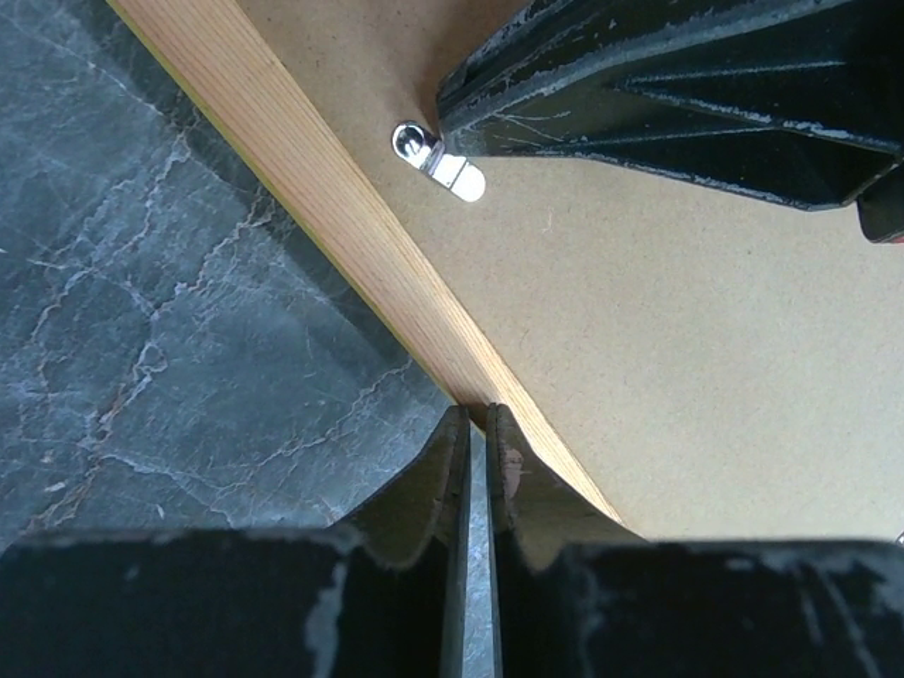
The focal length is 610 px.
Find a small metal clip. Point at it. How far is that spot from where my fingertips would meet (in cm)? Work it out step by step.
Where the fingertips would meet: pixel (476, 417), depth ≈ 14.9 cm
Small metal clip: pixel (418, 147), depth ≈ 12.8 cm
Ahead = object depth − fingertip depth = 12.8 − 14.9 = -2.1 cm
Right of the fingertips ≈ -1.2 cm
Down from the fingertips ≈ -5.9 cm
Distance = √(ahead² + right² + down²) = √((-2.1)² + (-1.2)² + (-5.9)²) = 6.4 cm
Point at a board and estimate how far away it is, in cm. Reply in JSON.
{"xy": [763, 375], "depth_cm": 21.0}
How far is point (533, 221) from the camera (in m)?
0.15
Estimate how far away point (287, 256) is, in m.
0.13
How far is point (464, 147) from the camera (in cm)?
12.2
